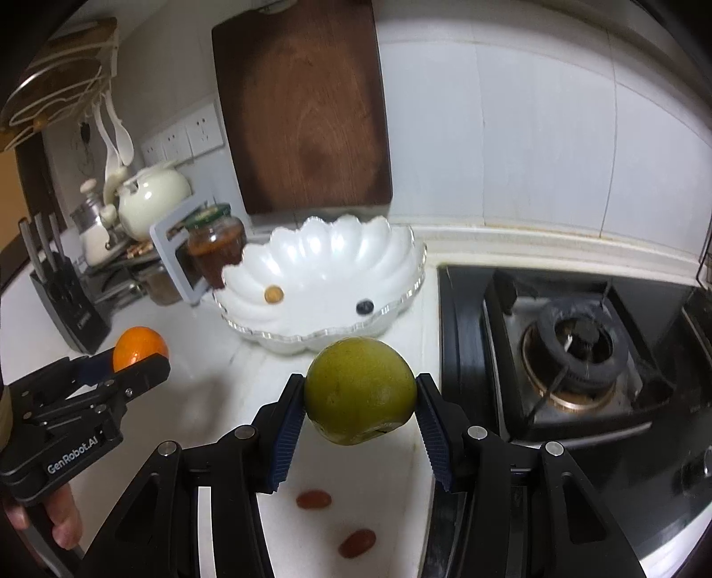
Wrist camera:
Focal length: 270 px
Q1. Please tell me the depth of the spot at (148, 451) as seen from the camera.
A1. It's roughly 221 millimetres from the lens.

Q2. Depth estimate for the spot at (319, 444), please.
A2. Approximately 232 millimetres.

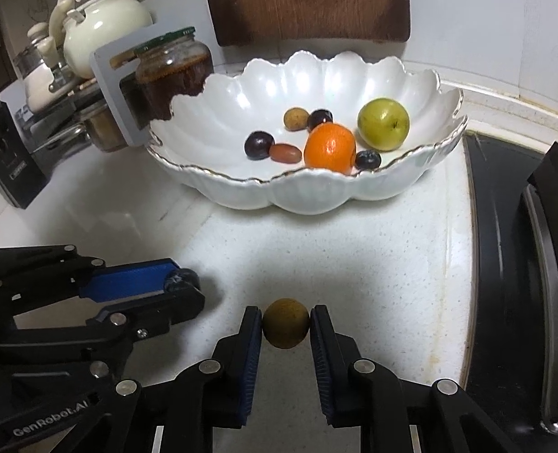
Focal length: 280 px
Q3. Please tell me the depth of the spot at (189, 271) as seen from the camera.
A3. It's roughly 146 millimetres from the lens.

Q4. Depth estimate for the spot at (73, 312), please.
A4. Approximately 186 millimetres.

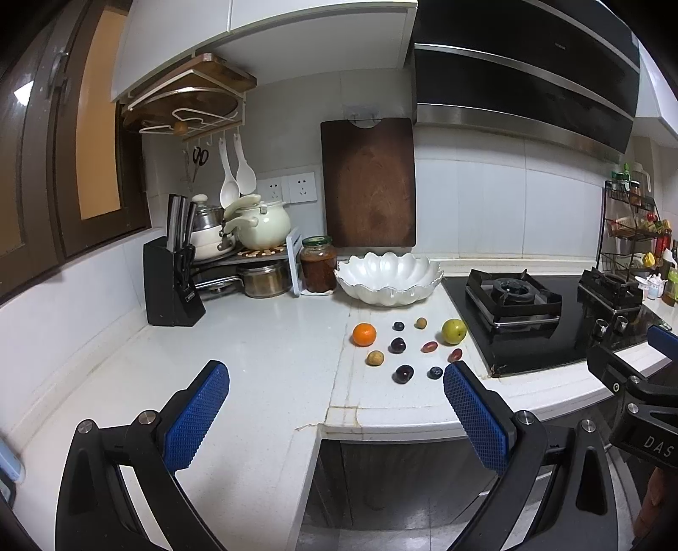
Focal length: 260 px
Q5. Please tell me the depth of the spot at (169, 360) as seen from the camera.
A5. It's roughly 461 millimetres from the lens.

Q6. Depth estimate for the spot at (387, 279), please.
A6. Approximately 761 millimetres.

